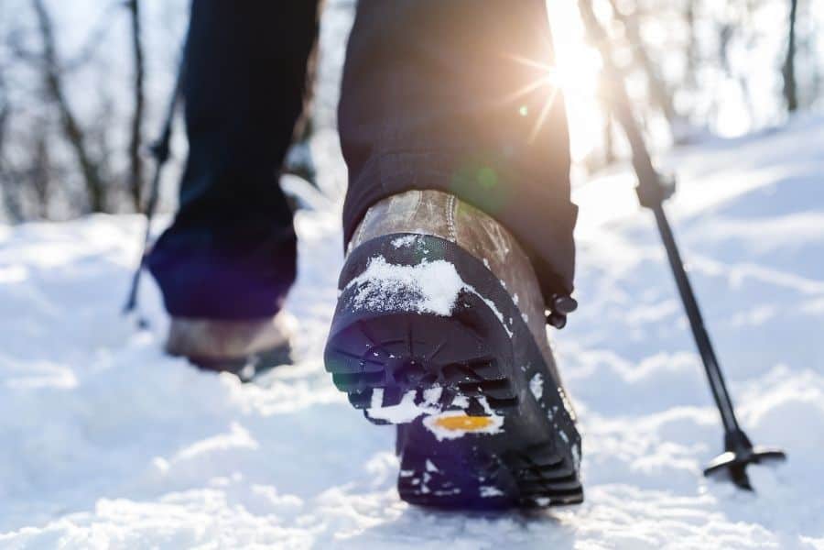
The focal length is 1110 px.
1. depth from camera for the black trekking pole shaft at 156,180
Around 56.8 inches
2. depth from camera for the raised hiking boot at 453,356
Around 22.9 inches
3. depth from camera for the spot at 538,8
Around 27.9 inches
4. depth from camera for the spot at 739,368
Around 42.1 inches
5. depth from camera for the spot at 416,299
Around 22.9 inches
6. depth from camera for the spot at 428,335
Around 22.7 inches
